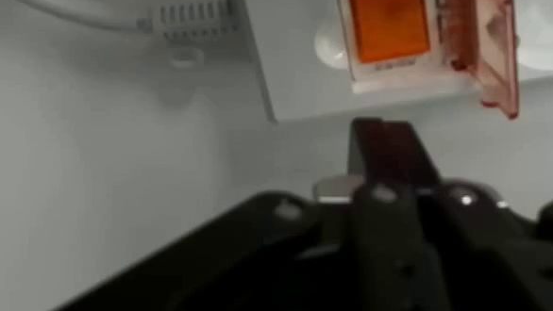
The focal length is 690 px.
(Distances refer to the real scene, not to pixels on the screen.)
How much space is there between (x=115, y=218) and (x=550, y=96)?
0.577 feet

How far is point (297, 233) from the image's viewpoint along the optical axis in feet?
0.38

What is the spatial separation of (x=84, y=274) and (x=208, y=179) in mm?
77

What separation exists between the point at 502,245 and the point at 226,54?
15.4 cm

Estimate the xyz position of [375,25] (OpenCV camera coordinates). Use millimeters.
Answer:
(29, -38, 200)

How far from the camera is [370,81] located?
210 mm

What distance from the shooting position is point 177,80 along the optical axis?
250 millimetres

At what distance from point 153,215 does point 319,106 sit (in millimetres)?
106

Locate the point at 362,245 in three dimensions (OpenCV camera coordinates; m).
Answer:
(0.013, 0.014, 0.108)

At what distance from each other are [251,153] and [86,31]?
77mm

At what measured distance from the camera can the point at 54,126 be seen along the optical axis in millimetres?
262

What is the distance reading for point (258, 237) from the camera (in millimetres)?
113

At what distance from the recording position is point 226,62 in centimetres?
24.6

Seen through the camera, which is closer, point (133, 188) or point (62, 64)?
point (62, 64)

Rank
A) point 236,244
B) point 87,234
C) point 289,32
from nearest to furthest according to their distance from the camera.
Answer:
1. point 236,244
2. point 289,32
3. point 87,234

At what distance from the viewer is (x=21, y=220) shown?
0.947 ft

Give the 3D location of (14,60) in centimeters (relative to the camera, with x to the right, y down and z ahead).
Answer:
(-9.4, -3.4, 24.5)

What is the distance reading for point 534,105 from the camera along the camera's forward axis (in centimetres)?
25.4

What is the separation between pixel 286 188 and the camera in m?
0.28

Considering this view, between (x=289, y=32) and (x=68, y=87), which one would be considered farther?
(x=68, y=87)

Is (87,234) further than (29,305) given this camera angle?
No

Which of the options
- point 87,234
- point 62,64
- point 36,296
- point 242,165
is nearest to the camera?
point 62,64

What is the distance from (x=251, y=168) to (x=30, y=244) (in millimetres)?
103
